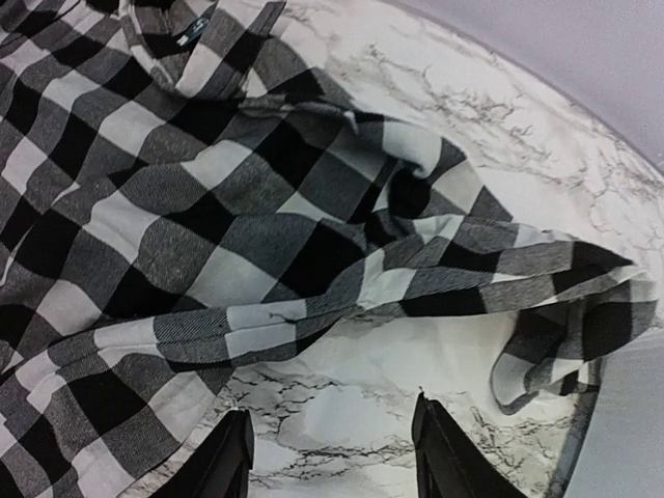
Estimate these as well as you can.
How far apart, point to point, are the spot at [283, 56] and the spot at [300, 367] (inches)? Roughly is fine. Looks like 9 in.
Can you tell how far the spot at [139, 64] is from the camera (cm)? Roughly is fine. About 25 cm from the camera.
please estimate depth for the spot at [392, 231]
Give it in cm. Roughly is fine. Depth: 23 cm.
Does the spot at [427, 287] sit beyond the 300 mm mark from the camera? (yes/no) no
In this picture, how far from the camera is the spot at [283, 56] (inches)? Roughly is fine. Estimated at 10 in.
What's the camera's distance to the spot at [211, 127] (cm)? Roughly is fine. That's 24 cm.
